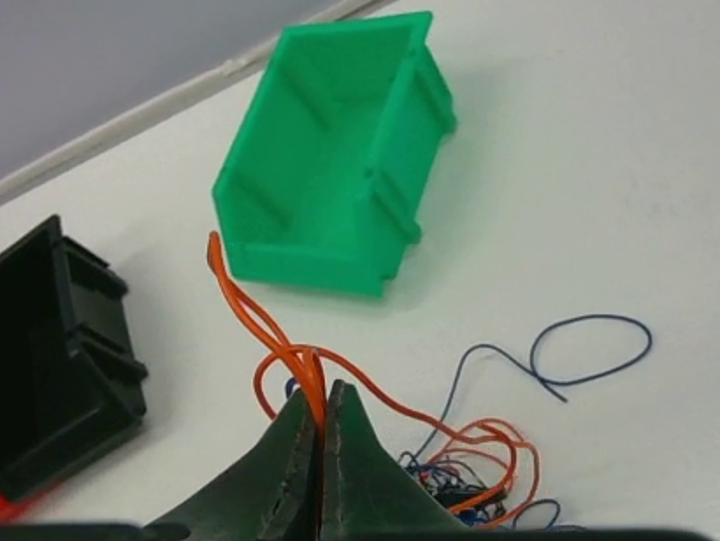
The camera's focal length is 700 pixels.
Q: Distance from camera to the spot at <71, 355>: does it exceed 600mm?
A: no
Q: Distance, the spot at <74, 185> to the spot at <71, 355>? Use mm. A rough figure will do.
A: My estimate is 286mm.
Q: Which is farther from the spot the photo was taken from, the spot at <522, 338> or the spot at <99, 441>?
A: The spot at <99, 441> is more distant.
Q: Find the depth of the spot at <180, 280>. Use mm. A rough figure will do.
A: 551mm from the camera.
